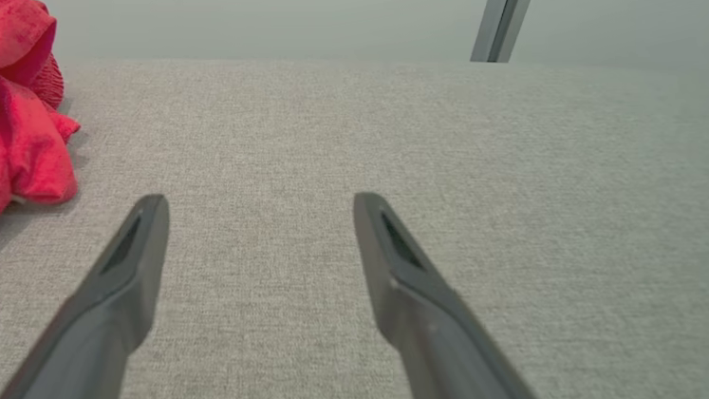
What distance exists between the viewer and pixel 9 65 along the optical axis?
0.617 feet

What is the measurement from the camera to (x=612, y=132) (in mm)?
340

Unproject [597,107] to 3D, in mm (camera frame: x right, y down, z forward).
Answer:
(177, -69, 372)

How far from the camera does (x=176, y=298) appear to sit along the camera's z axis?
19.3 centimetres

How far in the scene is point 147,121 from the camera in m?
0.292

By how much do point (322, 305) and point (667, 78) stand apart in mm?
416

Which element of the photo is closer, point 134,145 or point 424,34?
point 134,145

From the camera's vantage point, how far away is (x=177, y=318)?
0.613 ft

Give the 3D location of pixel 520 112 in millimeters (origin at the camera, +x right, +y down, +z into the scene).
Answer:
(114, -62, 346)

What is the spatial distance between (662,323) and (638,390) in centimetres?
3.9

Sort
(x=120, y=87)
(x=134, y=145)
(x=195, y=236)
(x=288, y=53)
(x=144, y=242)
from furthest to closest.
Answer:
(x=288, y=53)
(x=120, y=87)
(x=134, y=145)
(x=195, y=236)
(x=144, y=242)

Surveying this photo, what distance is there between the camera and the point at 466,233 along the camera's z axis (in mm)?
242

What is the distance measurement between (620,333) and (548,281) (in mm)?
31

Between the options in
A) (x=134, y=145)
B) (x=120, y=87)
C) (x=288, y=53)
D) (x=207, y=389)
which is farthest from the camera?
(x=288, y=53)

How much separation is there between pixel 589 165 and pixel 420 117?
0.335ft

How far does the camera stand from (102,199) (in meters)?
0.229

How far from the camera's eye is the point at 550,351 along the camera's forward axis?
203 mm

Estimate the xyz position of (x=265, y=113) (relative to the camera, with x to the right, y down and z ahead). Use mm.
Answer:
(-61, -58, 312)

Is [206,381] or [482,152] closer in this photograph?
[206,381]

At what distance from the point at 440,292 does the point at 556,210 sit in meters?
0.206

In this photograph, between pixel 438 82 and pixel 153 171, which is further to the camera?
pixel 438 82

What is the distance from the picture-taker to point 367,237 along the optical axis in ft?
0.310

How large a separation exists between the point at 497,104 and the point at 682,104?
0.541 ft
